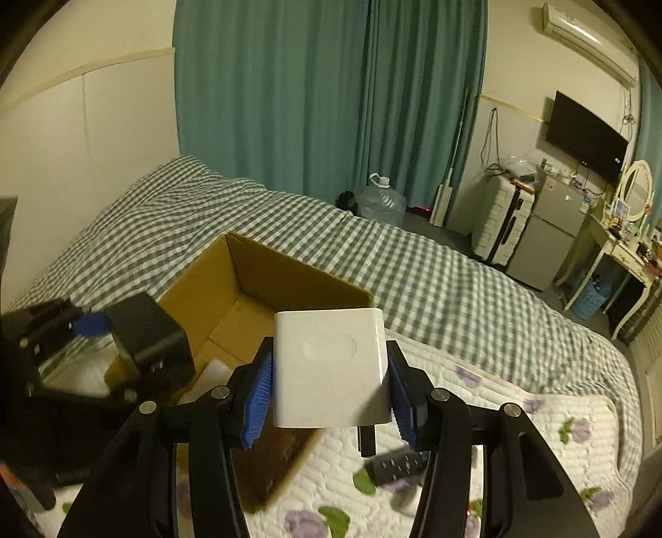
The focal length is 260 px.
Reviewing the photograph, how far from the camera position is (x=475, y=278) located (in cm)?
39.3

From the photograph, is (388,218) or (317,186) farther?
(317,186)

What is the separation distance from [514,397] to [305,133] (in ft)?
5.256

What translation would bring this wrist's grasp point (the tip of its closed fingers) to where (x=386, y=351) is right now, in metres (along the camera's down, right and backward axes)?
(-0.006, 0.022, 0.028)

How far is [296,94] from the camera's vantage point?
1145 millimetres

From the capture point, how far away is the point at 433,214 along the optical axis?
2051mm

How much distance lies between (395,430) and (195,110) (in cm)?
115.0

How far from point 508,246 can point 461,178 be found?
0.681 meters

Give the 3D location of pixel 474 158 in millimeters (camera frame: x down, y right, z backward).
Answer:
(-928, 1124, -1605)

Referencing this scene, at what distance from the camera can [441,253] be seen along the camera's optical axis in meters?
0.442

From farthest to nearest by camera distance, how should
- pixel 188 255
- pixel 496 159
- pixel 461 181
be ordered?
pixel 461 181 → pixel 496 159 → pixel 188 255

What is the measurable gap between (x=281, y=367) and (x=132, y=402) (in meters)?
0.080

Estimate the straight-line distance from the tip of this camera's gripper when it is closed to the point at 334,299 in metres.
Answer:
0.133

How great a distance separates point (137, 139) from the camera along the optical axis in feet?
1.796

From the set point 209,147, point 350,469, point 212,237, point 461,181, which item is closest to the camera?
point 350,469

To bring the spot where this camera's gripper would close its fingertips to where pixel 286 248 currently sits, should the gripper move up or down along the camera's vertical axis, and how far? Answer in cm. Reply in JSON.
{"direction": "up", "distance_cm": 8.8}

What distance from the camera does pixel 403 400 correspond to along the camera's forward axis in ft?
0.245

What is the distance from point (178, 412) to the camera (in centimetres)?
6.3

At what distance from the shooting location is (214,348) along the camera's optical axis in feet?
0.999

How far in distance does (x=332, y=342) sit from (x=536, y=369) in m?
0.393

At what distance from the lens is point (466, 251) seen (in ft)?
5.954

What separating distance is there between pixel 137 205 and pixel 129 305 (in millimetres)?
674

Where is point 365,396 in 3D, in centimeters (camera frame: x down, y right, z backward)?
(4.6, 1.4, -9.0)

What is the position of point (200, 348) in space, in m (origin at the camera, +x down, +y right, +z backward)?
(0.095, -0.174, -0.301)

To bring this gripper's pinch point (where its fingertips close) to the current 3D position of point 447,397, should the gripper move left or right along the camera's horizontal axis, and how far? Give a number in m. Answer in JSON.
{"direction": "right", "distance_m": 0.036}

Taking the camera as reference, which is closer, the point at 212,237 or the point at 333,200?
the point at 212,237

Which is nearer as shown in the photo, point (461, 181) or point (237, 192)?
point (237, 192)
